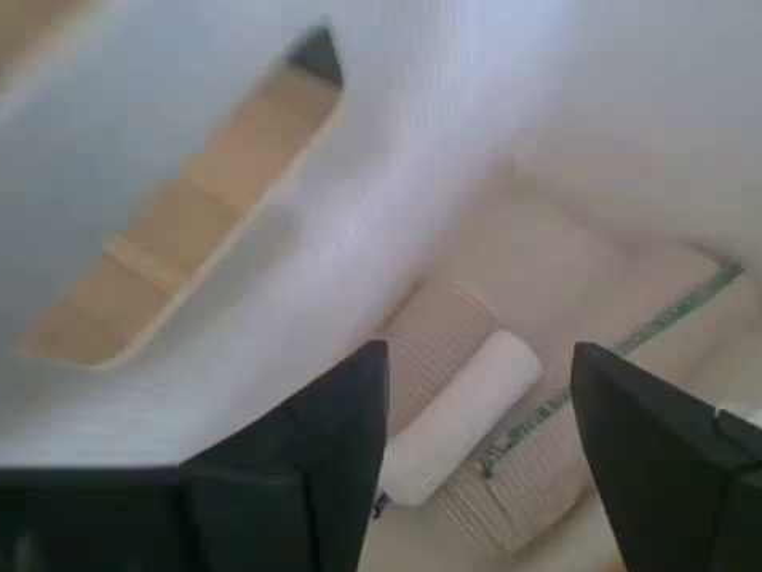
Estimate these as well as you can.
Measured from the white tube @ (x=459, y=411), is the beige roll @ (x=451, y=320) up or down in the camera frame?
Up

Picture the gripper moving 2 in forward the way it points: would its fingertips end up past the white tube @ (x=459, y=411)? Reply YES or NO.
NO

After the gripper moves 2 in in its pointing direction, are the fingertips short of the point level with the beige roll @ (x=451, y=320)? Reply YES or NO.
YES

